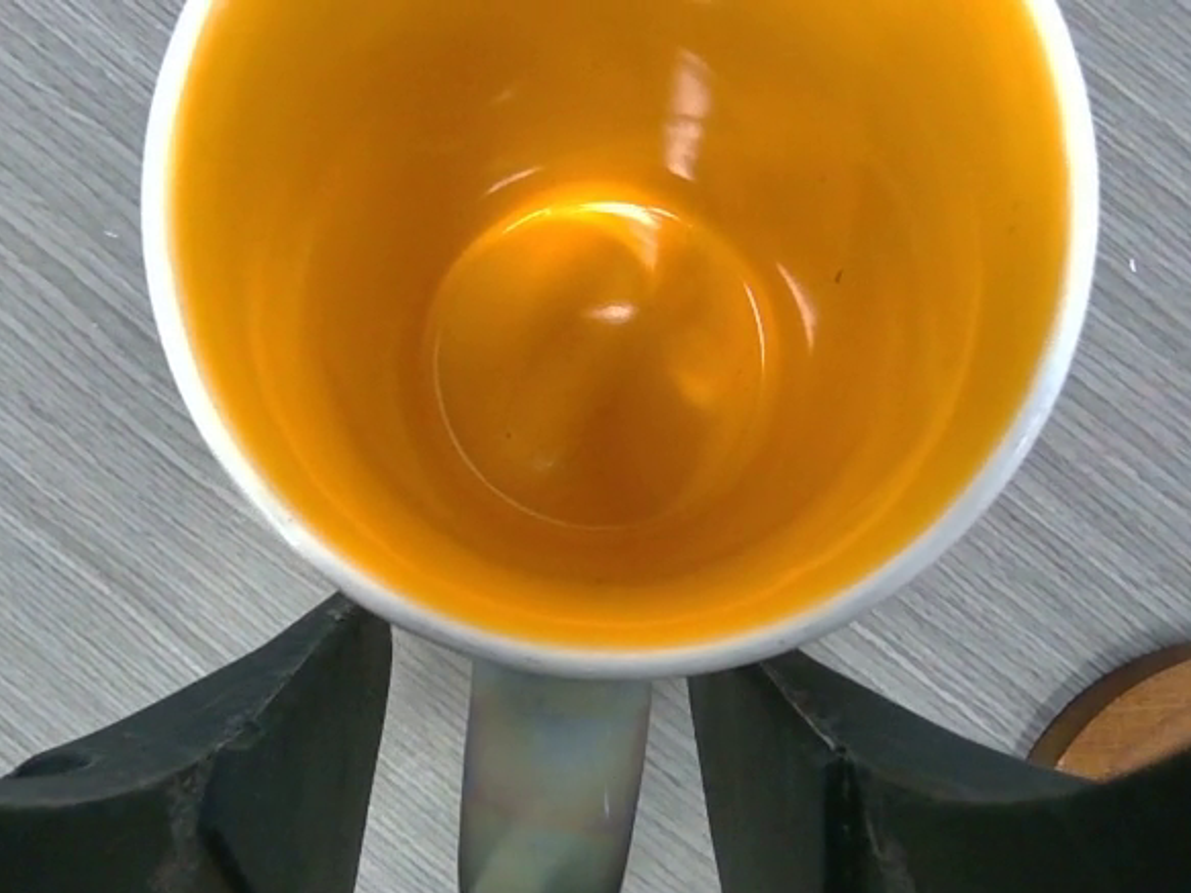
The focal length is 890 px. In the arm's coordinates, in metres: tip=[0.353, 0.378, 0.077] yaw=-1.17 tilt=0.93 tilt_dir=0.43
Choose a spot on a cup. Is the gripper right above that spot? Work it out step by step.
Cup: pixel (620, 270)
Where the gripper would land: (535, 608)
Error right in the picture: about 0.016 m
Error up in the picture: about 0.065 m
Picture right, in the arm's axes = (cos(yaw), sin(yaw)) = (cos(-1.17), sin(-1.17)) = (0.390, -0.921)
Picture up, in the arm's axes = (-sin(yaw), cos(yaw)) = (0.921, 0.390)
Move = error right * picture right + error up * picture up = 0.016 * (0.390, -0.921) + 0.065 * (0.921, 0.390) = (0.066, 0.011) m
New position = tip + move = (0.353, 0.378) + (0.066, 0.011) = (0.419, 0.389) m
Length of the move = sqrt(0.066^2 + 0.011^2) = 0.067 m
Lined up (within 0.02 m)? 0.067 >= 0.02, so no
